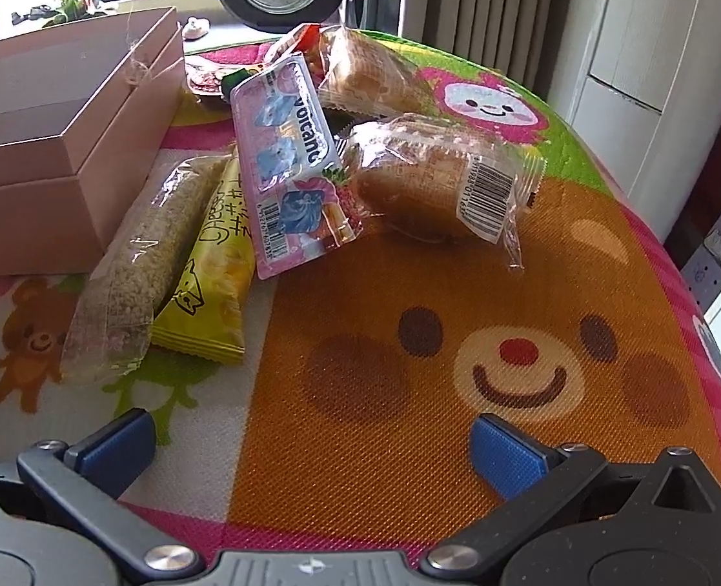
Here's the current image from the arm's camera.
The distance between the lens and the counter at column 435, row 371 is 17 centimetres.
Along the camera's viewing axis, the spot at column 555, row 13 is 75 centimetres out.
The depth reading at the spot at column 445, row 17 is 77 centimetres.
